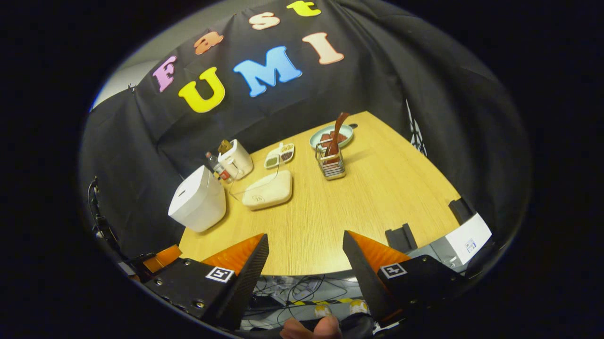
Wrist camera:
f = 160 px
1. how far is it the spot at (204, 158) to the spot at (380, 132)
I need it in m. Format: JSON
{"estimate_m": 1.167}
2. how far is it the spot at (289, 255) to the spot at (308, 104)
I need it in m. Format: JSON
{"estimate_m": 0.886}
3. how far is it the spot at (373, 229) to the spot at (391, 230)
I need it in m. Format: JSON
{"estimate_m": 0.045}
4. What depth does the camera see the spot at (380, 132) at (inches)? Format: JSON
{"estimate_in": 21.7}
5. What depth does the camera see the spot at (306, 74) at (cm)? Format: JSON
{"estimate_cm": 72.4}
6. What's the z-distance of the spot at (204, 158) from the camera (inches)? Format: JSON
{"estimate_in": 38.8}
